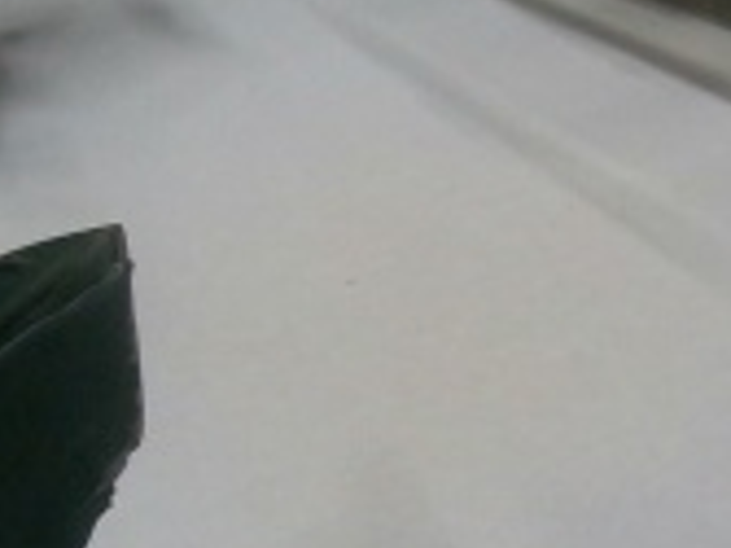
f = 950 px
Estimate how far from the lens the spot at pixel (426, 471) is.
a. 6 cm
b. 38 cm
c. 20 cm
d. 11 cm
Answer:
c
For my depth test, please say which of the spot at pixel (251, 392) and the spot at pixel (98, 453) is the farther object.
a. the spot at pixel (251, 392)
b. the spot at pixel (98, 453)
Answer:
a
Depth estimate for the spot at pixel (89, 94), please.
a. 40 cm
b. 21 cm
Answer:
a
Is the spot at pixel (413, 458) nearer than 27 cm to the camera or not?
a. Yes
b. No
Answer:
a
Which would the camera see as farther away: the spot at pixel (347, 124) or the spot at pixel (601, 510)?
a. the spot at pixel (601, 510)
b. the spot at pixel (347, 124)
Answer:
b
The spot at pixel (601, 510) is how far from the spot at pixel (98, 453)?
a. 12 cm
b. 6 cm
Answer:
a
